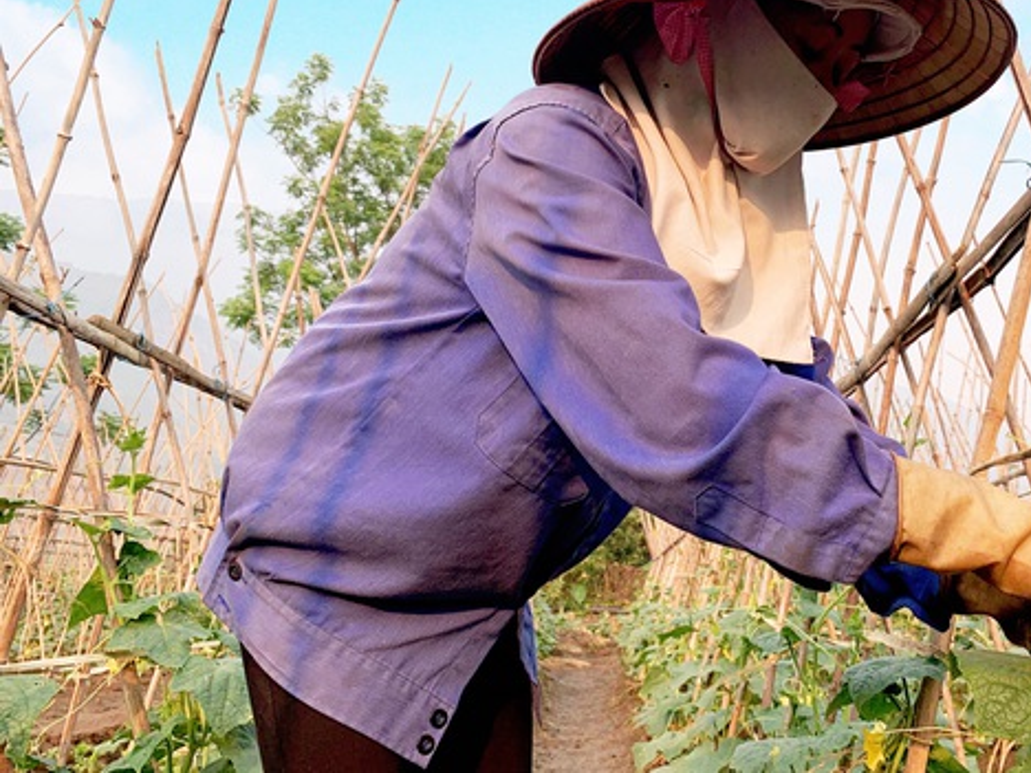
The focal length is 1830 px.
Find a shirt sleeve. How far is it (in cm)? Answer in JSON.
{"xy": [659, 360], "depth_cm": 144.1}
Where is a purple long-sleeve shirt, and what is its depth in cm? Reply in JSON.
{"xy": [516, 430], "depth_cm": 162.7}
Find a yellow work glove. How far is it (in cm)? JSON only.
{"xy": [1016, 562], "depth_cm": 143.3}
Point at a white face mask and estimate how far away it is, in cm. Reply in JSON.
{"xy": [761, 84], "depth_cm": 172.6}
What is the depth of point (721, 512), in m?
1.429
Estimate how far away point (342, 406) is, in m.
1.682
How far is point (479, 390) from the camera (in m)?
1.640
